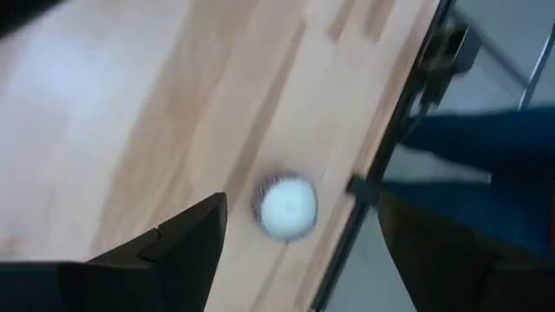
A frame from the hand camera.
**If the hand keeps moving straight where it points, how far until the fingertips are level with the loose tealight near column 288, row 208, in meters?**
0.131

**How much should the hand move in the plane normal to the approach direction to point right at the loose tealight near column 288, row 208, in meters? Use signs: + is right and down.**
(-0.002, 0.075)

